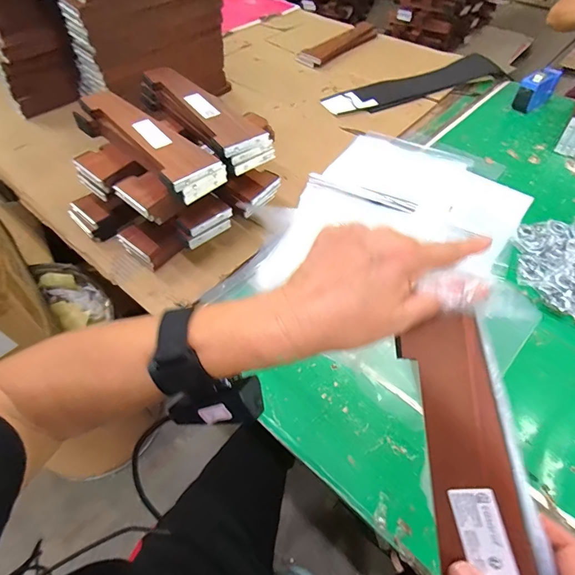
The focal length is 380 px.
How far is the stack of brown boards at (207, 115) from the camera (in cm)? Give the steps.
Endpoints: (143, 75), (272, 158)
Actual size ≈ 27.3 cm
Size in the image = √((272 − 143)² + (158 − 75)²) = 153 px
Depth = focal length × actual size ÷ size in the image = 380 × 27.3 ÷ 153 = 67.8 cm
